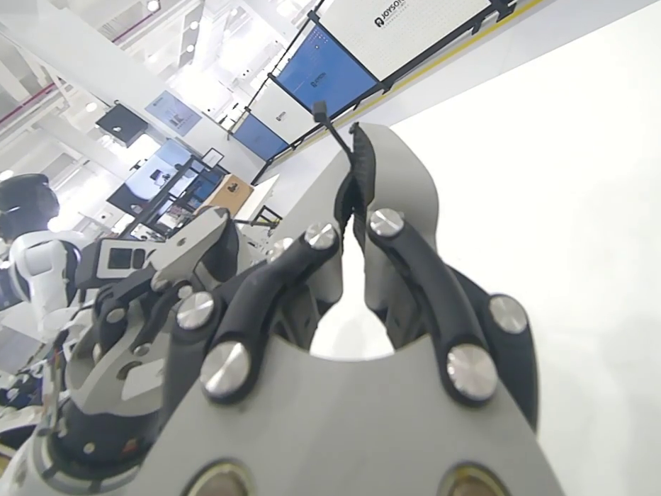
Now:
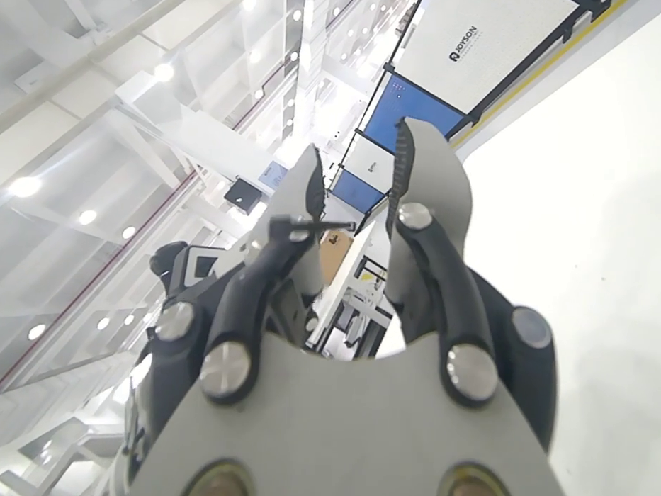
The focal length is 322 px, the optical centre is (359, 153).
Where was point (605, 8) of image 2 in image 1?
[509, 12]
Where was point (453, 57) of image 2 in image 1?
[377, 22]
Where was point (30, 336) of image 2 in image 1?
out of view
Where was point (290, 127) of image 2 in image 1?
[189, 54]
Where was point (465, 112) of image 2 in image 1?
[379, 79]
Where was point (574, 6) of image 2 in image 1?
[487, 3]
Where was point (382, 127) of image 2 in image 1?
[296, 76]
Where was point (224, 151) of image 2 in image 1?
[100, 68]
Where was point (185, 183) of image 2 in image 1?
[39, 98]
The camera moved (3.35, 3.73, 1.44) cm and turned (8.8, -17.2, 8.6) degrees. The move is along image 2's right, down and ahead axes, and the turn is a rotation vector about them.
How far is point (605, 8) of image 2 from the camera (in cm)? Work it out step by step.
In image 1: (509, 12)
Lens distortion: small
Without the rotation = (509, 12) rotated by (-8.8, 17.2, -8.6) degrees = (609, 16)
Shift in y = 16 - 8 = 8 px, too small to triangulate
Depth ~ 189.7 cm
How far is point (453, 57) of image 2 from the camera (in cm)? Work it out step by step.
In image 1: (377, 22)
Lens distortion: small
Without the rotation = (377, 22) rotated by (-8.8, 17.2, -8.6) degrees = (458, 63)
Shift in y = 63 - 57 = 6 px, too small to triangulate
Depth ~ 271.8 cm
